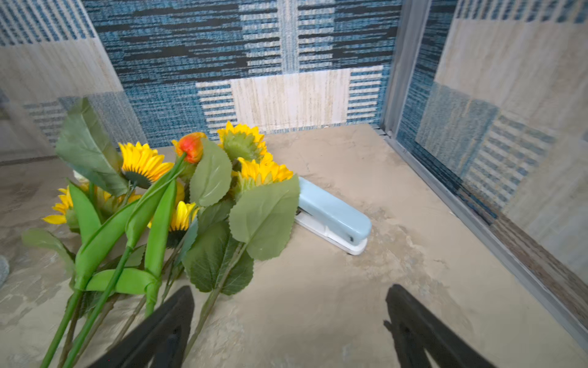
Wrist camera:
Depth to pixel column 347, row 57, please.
42.4 cm
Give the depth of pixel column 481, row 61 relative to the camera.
27.7 cm
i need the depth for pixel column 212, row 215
23.9 cm
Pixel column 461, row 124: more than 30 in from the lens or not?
No
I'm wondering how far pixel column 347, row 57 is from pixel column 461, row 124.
23.8 cm
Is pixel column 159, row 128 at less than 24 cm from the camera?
No
